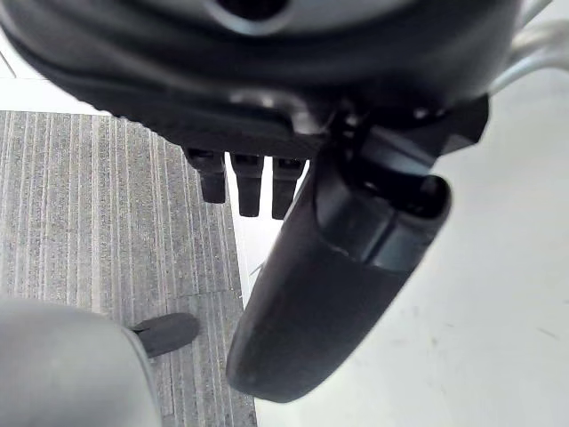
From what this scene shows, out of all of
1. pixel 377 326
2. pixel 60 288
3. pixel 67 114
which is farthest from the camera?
pixel 67 114

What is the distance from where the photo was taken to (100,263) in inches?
22.79

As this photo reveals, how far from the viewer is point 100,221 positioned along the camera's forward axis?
0.605m

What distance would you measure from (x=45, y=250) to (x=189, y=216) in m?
0.286

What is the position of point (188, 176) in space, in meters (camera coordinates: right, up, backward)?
(-0.280, 0.118, -0.697)

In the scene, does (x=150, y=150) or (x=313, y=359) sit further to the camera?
(x=150, y=150)

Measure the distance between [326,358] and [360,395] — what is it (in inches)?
5.12

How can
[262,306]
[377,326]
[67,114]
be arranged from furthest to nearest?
[67,114], [377,326], [262,306]

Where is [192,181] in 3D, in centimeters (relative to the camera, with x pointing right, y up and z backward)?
(-26.8, 10.4, -69.6)

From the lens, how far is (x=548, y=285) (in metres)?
0.069

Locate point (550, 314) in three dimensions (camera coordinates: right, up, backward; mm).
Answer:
(66, -24, -69)

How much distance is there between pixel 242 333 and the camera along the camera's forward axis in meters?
0.070

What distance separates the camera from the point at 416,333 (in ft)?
0.375

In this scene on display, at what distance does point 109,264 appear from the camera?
58.4 centimetres

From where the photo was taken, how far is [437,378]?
10.6cm

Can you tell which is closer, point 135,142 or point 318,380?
point 318,380

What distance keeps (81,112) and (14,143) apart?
0.501ft

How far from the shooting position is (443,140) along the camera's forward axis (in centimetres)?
5.0

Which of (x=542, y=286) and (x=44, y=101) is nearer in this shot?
(x=542, y=286)

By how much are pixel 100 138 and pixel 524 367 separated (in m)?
0.831

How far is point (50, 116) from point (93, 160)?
5.76 inches

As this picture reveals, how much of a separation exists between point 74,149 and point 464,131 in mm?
814

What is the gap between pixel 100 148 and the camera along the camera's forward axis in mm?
650
